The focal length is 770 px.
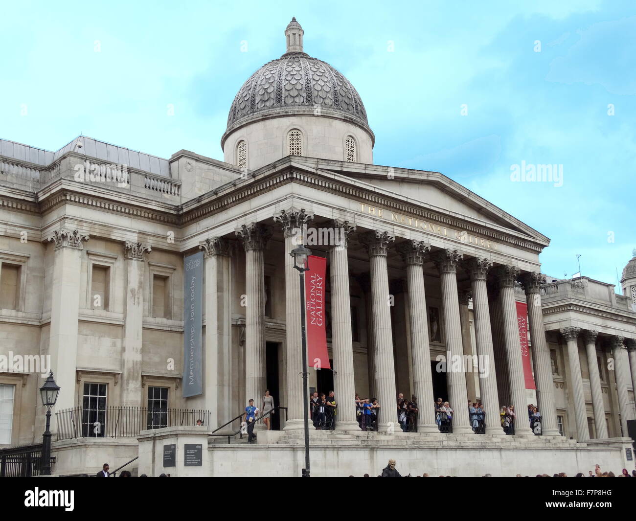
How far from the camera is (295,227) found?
27.3m

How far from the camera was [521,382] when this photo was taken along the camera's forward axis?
3459 centimetres

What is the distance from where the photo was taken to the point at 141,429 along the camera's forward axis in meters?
28.8

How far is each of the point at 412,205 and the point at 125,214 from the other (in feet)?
37.9

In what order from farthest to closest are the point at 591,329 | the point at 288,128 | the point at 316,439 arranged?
the point at 591,329, the point at 288,128, the point at 316,439

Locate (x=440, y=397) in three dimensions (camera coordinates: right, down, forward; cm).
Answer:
(576, 649, 3628)

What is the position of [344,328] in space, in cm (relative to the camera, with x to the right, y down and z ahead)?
(96, 244, 2764)

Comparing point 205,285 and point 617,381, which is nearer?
point 205,285

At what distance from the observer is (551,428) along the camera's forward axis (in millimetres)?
35031

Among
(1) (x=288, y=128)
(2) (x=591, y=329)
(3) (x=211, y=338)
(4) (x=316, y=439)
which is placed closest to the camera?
(4) (x=316, y=439)

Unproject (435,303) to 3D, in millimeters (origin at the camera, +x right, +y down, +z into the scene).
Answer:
(5976, 2171, 39219)

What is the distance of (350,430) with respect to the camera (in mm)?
26516

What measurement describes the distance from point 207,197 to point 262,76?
9609mm

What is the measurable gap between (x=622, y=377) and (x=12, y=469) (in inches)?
1621

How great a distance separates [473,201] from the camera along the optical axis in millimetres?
34500

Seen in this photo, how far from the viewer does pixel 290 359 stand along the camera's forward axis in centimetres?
2659

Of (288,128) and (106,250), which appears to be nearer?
(106,250)

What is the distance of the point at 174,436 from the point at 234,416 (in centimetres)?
839

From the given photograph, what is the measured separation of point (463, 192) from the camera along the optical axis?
33969 mm

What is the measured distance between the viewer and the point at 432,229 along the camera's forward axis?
32688mm

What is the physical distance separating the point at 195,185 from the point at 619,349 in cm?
3433

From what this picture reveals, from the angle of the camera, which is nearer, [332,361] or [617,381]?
[332,361]

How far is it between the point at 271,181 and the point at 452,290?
9716mm
